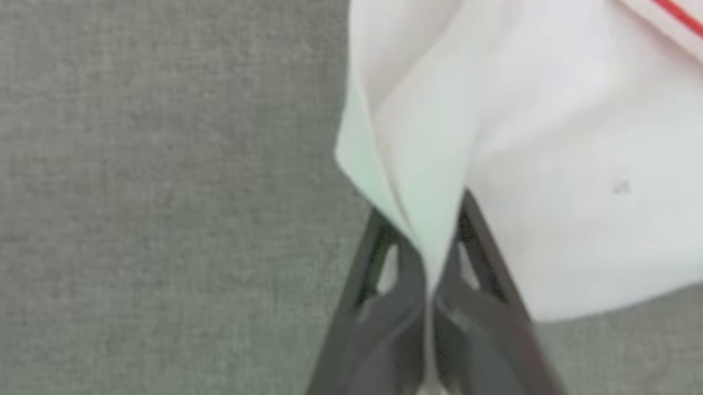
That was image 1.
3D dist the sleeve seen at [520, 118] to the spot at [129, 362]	10.5 cm.
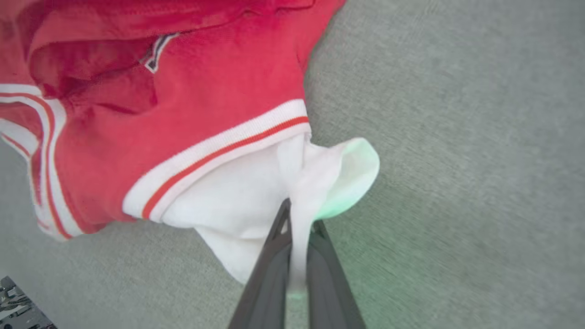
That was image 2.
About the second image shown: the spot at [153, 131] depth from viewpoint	12.6 cm.
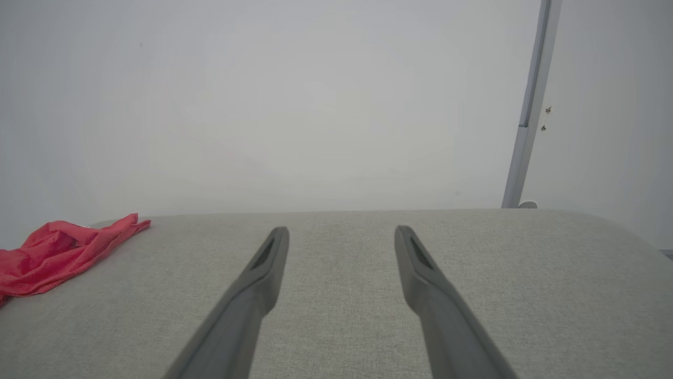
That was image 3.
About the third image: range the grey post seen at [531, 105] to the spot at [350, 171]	42.8 cm.
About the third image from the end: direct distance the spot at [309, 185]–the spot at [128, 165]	4.4 cm.
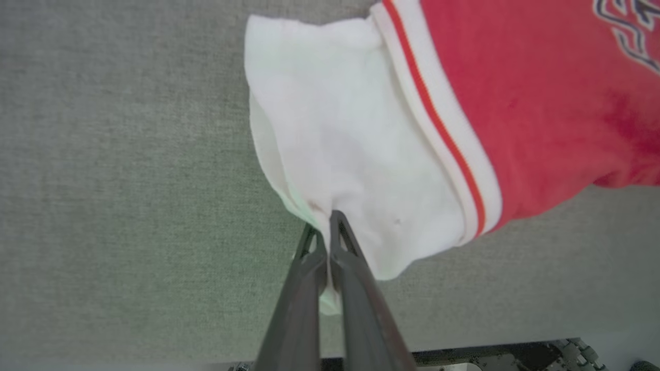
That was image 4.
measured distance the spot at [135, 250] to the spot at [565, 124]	21.4 cm.
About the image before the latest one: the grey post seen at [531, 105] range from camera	57.5 cm.
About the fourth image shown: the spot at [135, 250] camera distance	11.7 cm.
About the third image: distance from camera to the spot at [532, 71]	54.1 cm.
